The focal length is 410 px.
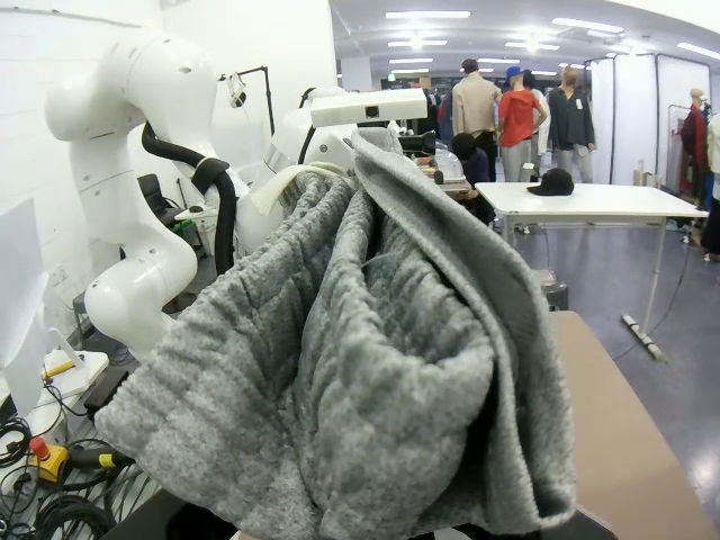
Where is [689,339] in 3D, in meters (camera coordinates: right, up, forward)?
(2.021, -0.360, 1.906)

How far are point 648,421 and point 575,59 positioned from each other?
5.696 m

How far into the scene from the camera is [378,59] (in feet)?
14.880

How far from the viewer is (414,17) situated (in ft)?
13.855

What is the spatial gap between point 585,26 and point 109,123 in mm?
5322

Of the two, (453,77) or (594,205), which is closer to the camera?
(594,205)

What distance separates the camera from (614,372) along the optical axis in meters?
0.608

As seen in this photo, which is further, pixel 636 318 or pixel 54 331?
pixel 636 318

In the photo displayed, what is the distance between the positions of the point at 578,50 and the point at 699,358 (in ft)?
15.060

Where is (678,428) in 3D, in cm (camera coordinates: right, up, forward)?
(145.0, -67.1, 135.9)

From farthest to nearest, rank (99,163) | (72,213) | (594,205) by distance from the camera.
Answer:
(72,213)
(594,205)
(99,163)

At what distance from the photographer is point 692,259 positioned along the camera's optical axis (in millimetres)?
2879

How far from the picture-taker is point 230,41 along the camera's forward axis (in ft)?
10.314

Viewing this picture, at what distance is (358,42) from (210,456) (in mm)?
5273

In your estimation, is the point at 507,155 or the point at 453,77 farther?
the point at 453,77

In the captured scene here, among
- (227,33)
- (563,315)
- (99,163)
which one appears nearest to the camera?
(99,163)

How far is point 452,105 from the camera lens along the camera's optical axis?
142.96 inches

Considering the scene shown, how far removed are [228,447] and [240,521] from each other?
18 mm

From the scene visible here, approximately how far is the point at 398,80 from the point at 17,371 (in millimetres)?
4884

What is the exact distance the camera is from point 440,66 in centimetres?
456.8

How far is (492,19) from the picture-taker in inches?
162.22

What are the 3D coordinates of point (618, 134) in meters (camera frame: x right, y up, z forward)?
(3.347, 1.897, 4.313)

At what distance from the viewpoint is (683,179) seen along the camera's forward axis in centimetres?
332.4
